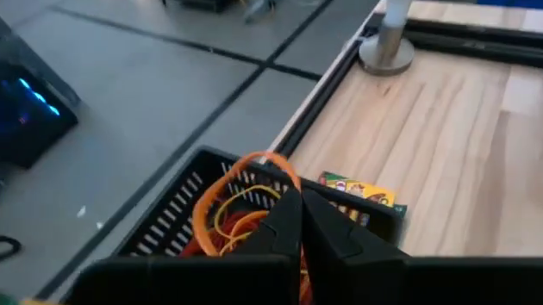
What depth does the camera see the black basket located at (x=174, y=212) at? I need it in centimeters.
21.4

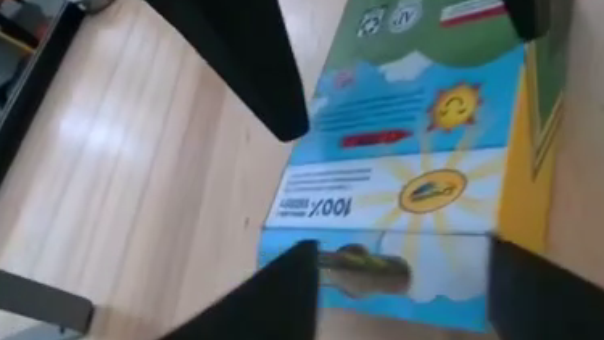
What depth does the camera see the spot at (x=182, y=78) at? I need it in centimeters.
28.6

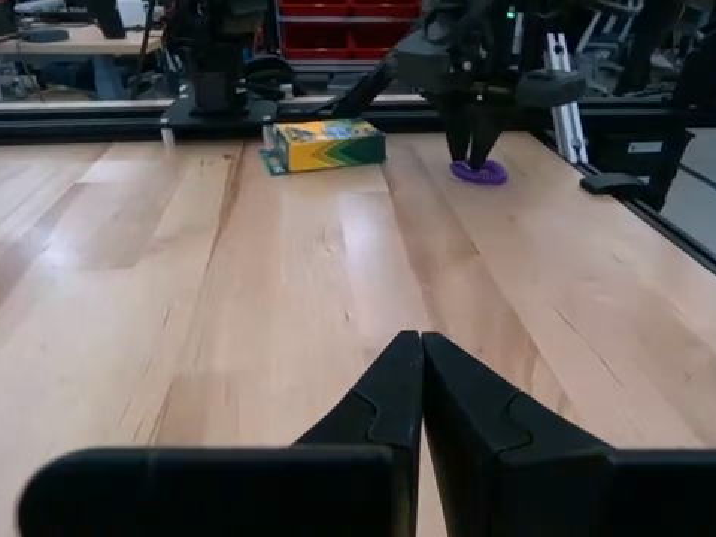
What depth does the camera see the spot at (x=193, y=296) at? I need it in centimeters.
29.3

